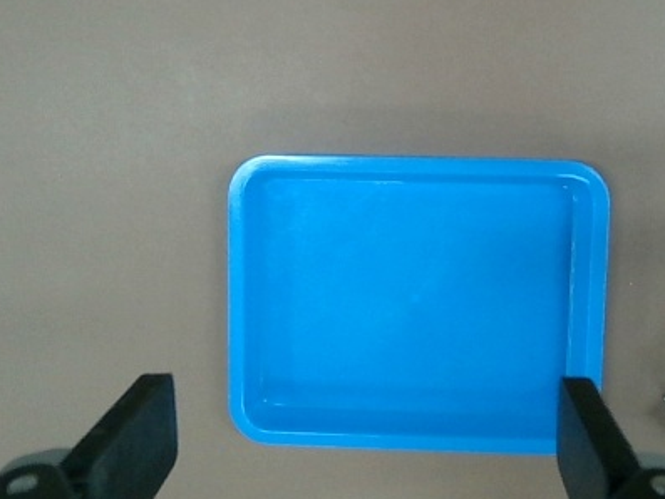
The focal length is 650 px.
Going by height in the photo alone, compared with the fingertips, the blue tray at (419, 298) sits higher.
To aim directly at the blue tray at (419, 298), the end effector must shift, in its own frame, down.
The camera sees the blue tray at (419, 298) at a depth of 60.5 centimetres.
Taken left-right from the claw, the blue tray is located 2.1 centimetres right.
